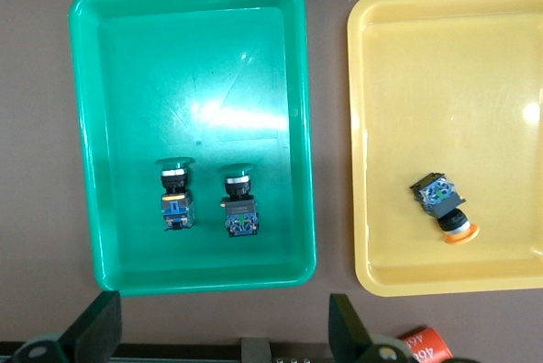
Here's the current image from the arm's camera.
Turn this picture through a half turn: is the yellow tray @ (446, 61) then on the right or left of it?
left
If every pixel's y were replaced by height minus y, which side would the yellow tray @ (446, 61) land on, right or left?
right
